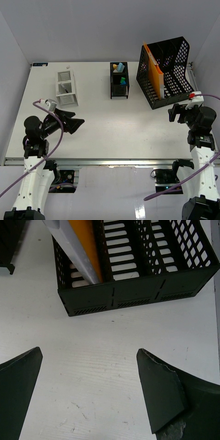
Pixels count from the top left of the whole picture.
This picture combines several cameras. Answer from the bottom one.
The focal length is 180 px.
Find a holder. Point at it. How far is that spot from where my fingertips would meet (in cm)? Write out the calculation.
Where the fingertips would meet: pixel (88, 352), depth ≈ 14.9 cm
Holder: pixel (133, 288), depth ≈ 29.0 cm
Ahead = object depth - fingertip depth = 29.0 - 14.9 = 14.1 cm
Right of the fingertips ≈ 6.6 cm
Down from the fingertips ≈ -8.7 cm
Distance = √(ahead² + right² + down²) = √(14.1² + 6.6² + (-8.7)²) = 17.8 cm
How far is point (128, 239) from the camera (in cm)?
40.7
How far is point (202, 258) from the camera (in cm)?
34.8
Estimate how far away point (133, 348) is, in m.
0.321
